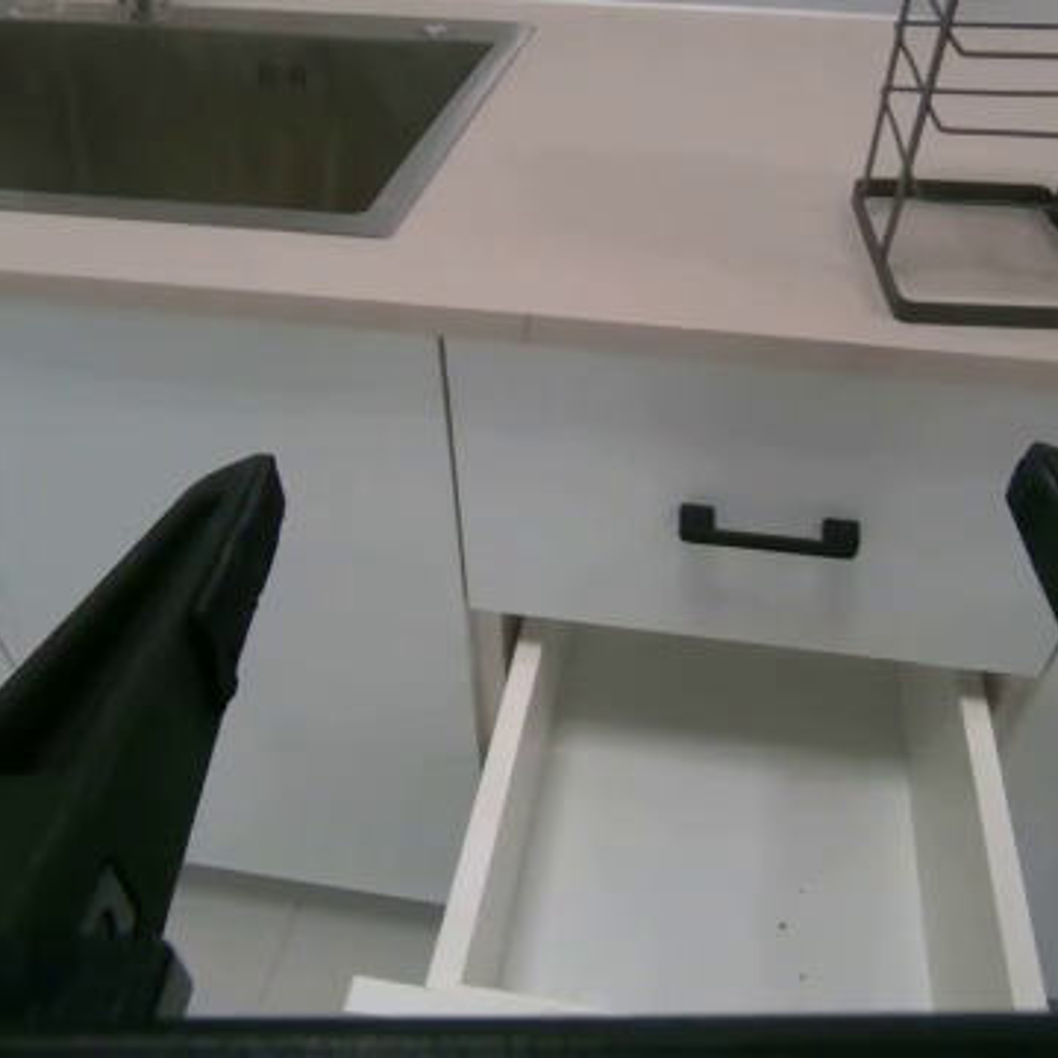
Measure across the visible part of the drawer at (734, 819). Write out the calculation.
Real size ≈ 33.0 cm
Edges: (471, 815), (1009, 825)
Size in pixels = sqrt((1009 - 471)^2 + (825 - 815)^2) = 538 px
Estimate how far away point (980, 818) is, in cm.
59.7
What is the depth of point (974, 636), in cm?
60.1
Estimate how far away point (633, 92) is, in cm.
74.3
